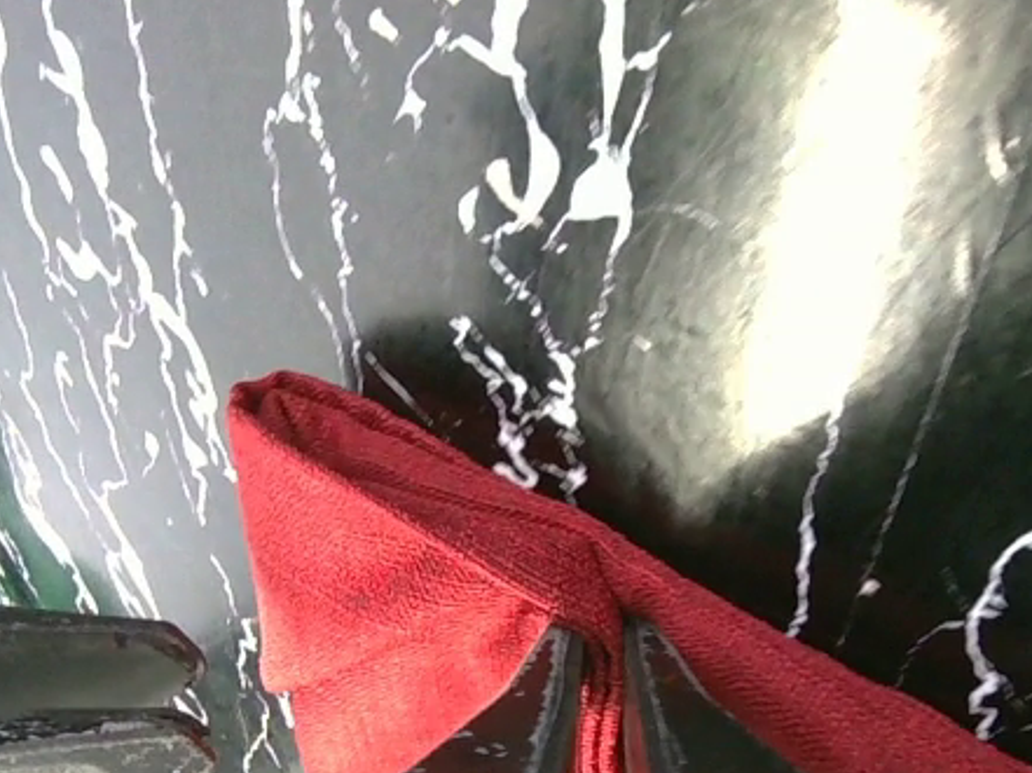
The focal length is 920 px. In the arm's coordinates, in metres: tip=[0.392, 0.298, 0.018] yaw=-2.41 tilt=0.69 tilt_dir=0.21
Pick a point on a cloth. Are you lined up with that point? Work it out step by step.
Cloth: pixel (413, 575)
Going straight down, the gripper lands at: (602, 633)
Offset right in the picture ~ -0.031 m
Offset up in the picture ~ 0.005 m
Picture right, in the arm's axes = (cos(yaw), sin(yaw)) = (cos(-2.41), sin(-2.41)) = (-0.744, -0.668)
Picture up, in the arm's axes = (-sin(yaw), cos(yaw)) = (0.668, -0.744)
Move = offset right * picture right + offset up * picture up = -0.031 * (-0.744, -0.668) + 0.005 * (0.668, -0.744) = (0.026, 0.017) m
Goal = tip + move = (0.392, 0.298) + (0.026, 0.017) = (0.418, 0.315) m
Length of the move = sqrt(0.026**2 + 0.017**2) = 0.031 m
Lined up (within 0.02 m)? 0.031 >= 0.02, so no
